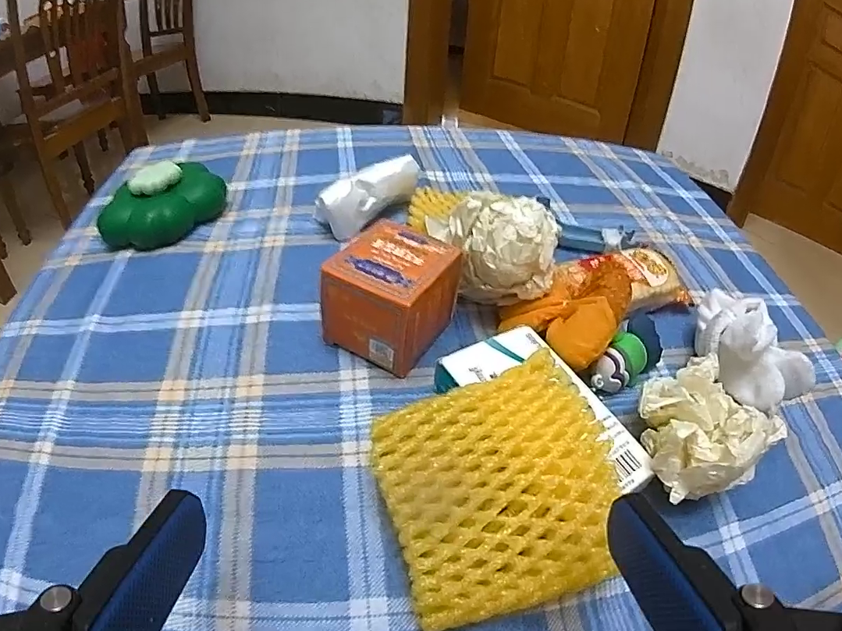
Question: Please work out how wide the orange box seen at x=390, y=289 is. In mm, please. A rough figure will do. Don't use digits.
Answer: Sixty-three millimetres.

